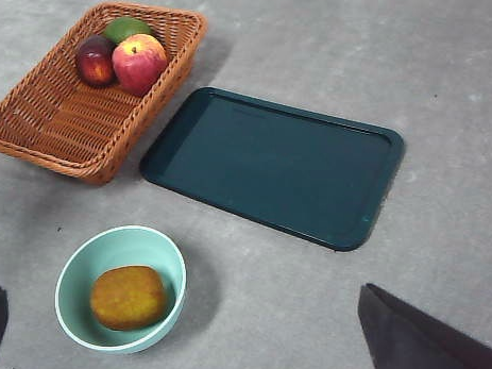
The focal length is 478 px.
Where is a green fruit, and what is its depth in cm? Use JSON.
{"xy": [125, 29], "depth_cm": 64.7}
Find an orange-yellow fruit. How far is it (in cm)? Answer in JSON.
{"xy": [128, 297], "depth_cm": 42.8}
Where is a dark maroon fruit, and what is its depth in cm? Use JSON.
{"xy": [94, 61], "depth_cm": 62.8}
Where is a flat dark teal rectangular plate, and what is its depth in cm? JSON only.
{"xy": [272, 162], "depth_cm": 54.0}
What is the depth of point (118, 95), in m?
0.653
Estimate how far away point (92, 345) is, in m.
0.395
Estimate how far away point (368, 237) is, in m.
0.465
